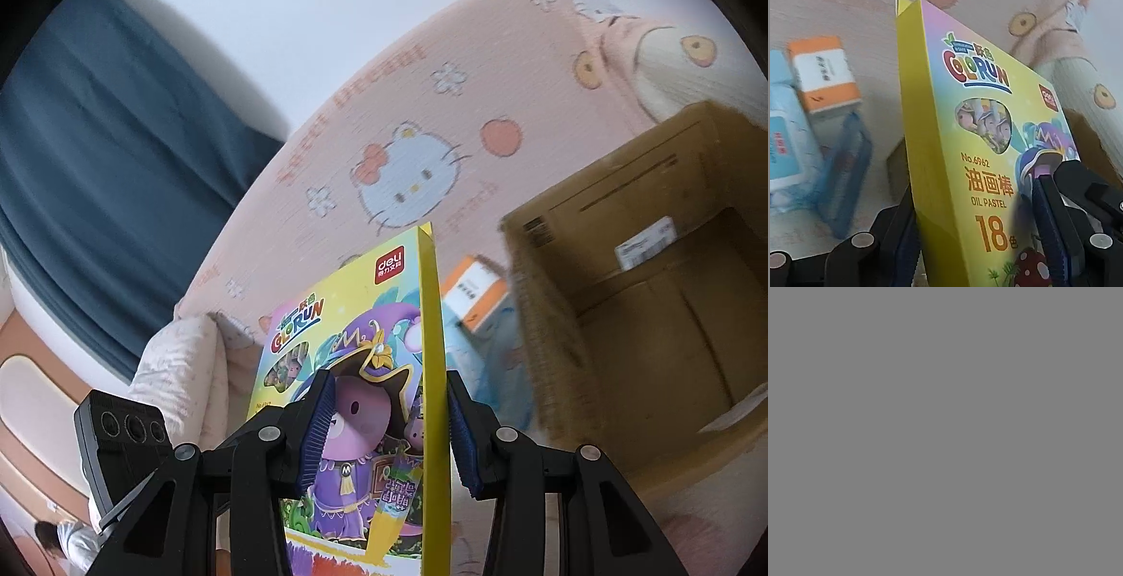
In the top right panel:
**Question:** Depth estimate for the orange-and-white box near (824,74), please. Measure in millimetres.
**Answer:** It's 370 mm away.

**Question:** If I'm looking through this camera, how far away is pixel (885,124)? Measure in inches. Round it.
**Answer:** Close to 15 in.

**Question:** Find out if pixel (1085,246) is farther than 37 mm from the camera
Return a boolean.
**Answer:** True

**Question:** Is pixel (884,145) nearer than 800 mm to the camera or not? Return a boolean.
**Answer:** True

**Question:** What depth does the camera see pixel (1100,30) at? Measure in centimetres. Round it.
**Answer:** It's roughly 54 cm from the lens.

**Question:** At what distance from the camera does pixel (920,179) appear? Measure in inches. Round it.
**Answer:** The camera is 4 in from pixel (920,179).

